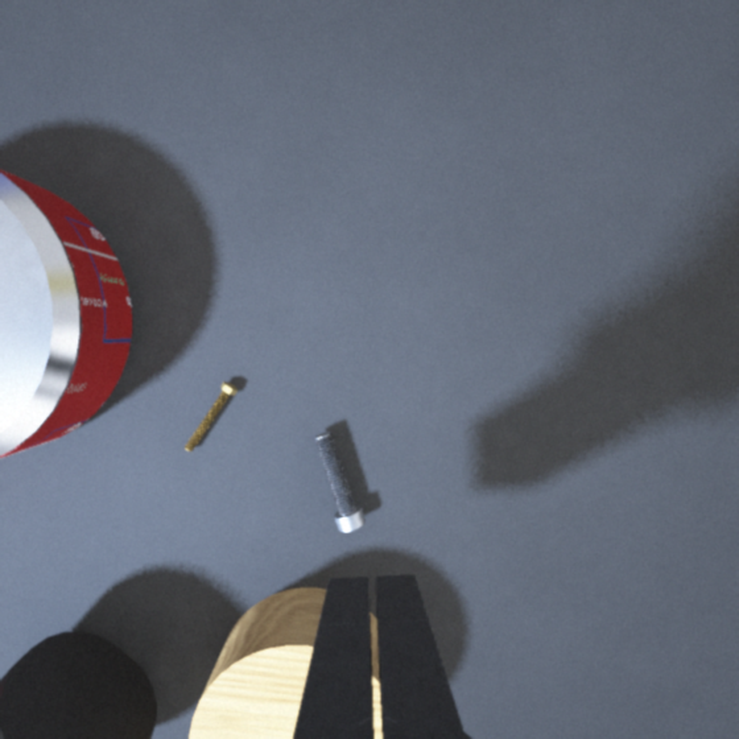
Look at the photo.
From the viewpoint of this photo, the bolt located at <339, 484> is 14.3cm away.
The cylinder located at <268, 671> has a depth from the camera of 12.6cm.
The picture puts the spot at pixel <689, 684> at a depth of 15.8cm.
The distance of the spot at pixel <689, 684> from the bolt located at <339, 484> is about 14.4cm.
